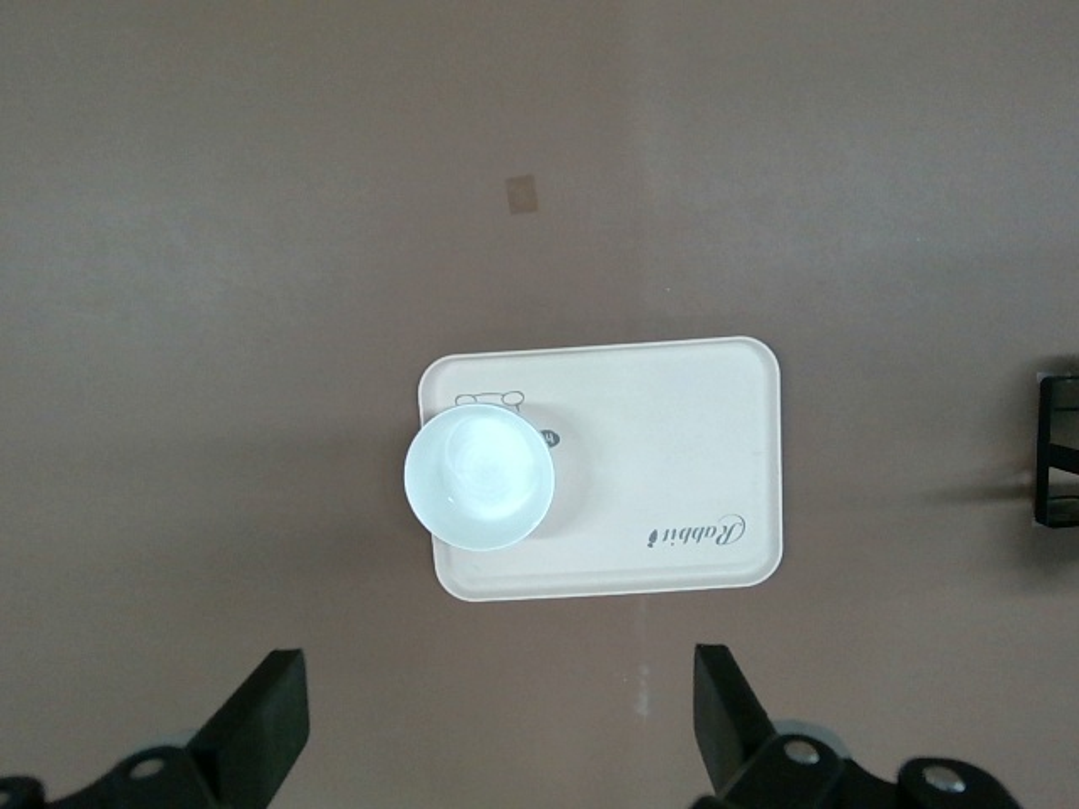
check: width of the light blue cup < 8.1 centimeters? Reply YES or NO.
NO
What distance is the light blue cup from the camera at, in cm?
55.6
